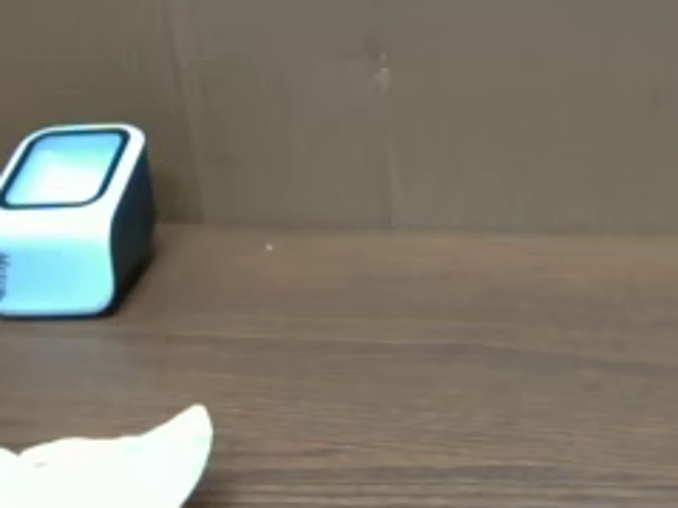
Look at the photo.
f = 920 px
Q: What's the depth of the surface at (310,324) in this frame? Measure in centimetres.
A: 53.7 centimetres.
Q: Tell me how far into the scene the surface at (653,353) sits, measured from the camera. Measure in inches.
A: 18.5 inches.
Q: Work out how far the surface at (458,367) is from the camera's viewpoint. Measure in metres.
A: 0.479 metres.
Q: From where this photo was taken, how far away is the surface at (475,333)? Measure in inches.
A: 20.0 inches.
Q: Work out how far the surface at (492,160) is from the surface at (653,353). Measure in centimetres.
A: 19.3 centimetres.
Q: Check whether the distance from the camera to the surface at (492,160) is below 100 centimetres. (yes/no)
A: Yes.
